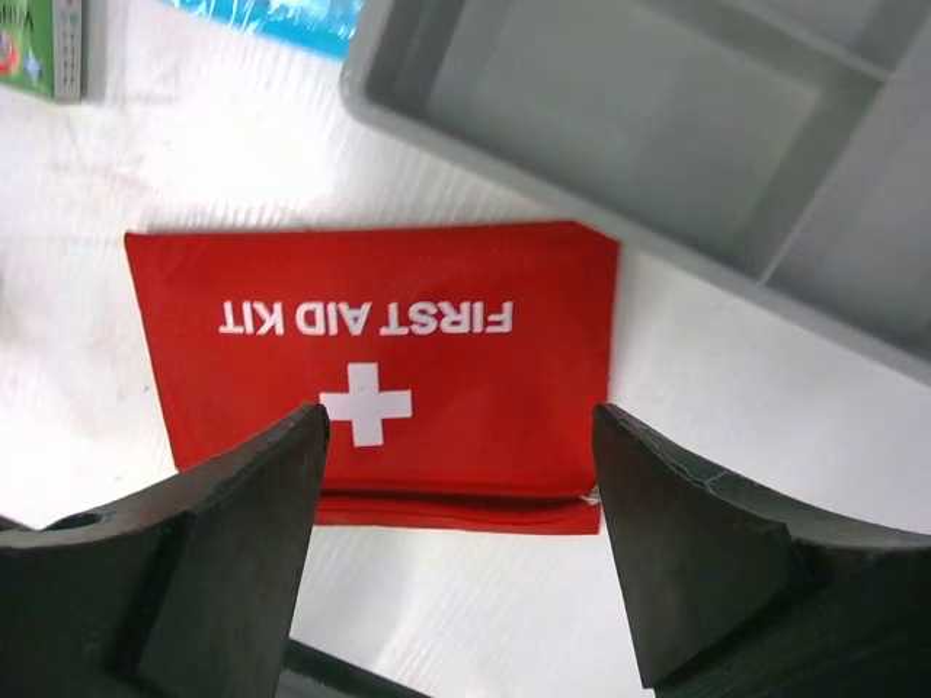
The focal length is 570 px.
Which side of centre would the blue packet located at (317, 25) appear on in a copy of this photo wrongly mirrored left-to-right once, right or left?
A) right
B) left
A)
Starting at the middle of the photo, does the path to the blue packet located at (317, 25) head towards or away from the left border?
A) towards
B) away from
A)
